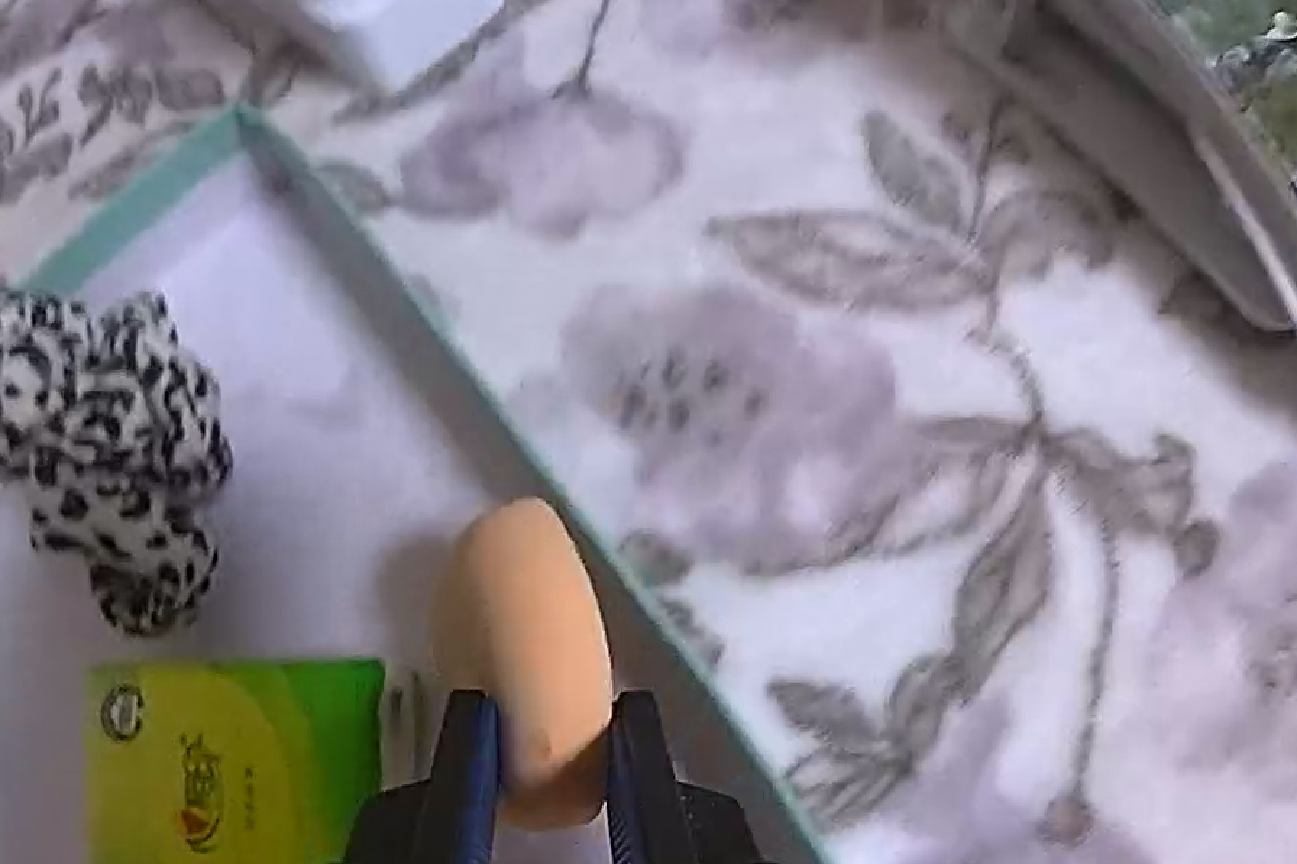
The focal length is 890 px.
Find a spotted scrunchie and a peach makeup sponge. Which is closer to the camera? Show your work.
Spotted scrunchie: pixel (104, 432), depth ~ 15.1 cm
Peach makeup sponge: pixel (523, 654), depth ~ 12.1 cm
Comparison: 12.1 < 15.1
Answer: peach makeup sponge
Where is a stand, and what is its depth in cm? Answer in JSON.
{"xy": [1155, 165], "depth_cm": 15.8}
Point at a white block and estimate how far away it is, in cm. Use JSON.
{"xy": [407, 10], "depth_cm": 20.5}
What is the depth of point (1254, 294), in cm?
14.0
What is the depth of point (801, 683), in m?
0.153
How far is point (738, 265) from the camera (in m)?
0.181
